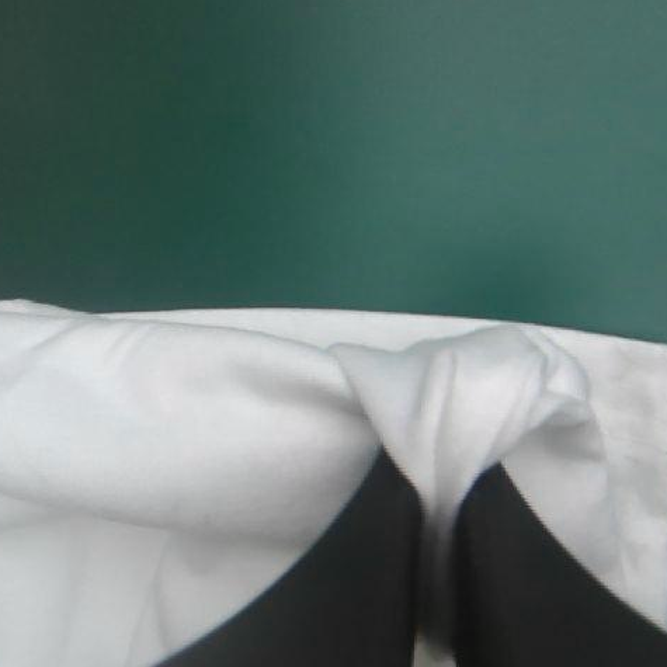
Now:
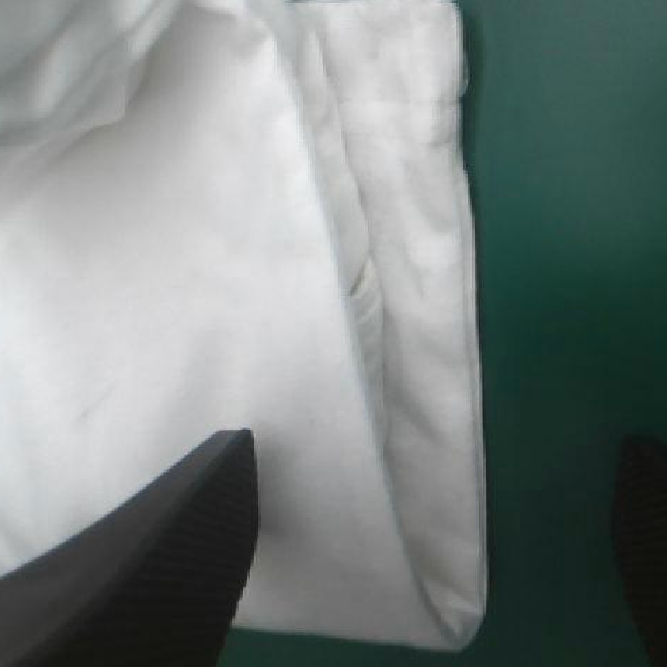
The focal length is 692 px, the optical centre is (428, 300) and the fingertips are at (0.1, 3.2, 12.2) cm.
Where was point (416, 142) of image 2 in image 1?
[655, 450]
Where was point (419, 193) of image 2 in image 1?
[646, 486]
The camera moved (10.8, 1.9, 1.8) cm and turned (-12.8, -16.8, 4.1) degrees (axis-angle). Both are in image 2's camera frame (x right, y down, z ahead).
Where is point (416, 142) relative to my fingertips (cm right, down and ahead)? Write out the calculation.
In image 1: (655, 450)
Lens distortion: small
With the camera's turn undone = (655, 450) rotated by (12.8, 16.8, -4.1) degrees = (910, 276)
Parallax in x = 910 - 416 = 494 px
Pixels from centre = 910 - 428 = 482 px
Depth = (focal length * move right - pixels from centre * move ahead) / parallax = (692 * 10.8 - 482 * 1.8) / 494 = (7473.6 - 867.6) / 494 = 6606 / 494 = 13.4 cm
Right of the camera = (x - centre x) * depth / focal length = (416 - 428) * 13.4 / 692 = -0.2 cm
Down from the camera = (y - centre y) * depth / focal length = (142 - 300) * 13.4 / 692 = -3.1 cm
Offset = (right, down, depth) - fingertips = (-0.2, -3.1, 13.4) - (0.1, 3.2, 12.2) = (-0.3, -6.3, 1.2) cm
If I closed now, would that point be between the fingertips? no
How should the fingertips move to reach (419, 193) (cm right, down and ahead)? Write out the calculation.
In image 1: (646, 486)
Lens distortion: small
With the camera's turn undone = (646, 486) rotated by (12.8, 16.8, -4.1) degrees = (897, 316)
Parallax in x = 897 - 419 = 478 px
Pixels from centre = 897 - 428 = 469 px
Depth = (focal length * move right - pixels from centre * move ahead) / parallax = (692 * 10.8 - 469 * 1.8) / 478 = (7473.6 - 844.2) / 478 = 6629.4 / 478 = 13.9 cm
Right of the camera = (x - centre x) * depth / focal length = (419 - 428) * 13.9 / 692 = -0.2 cm
Down from the camera = (y - centre y) * depth / focal length = (193 - 300) * 13.9 / 692 = -2.1 cm
Offset = (right, down, depth) - fingertips = (-0.2, -2.1, 13.9) - (0.1, 3.2, 12.2) = (-0.3, -5.3, 1.7) cm
If I closed now, would that point be between the fingertips? no
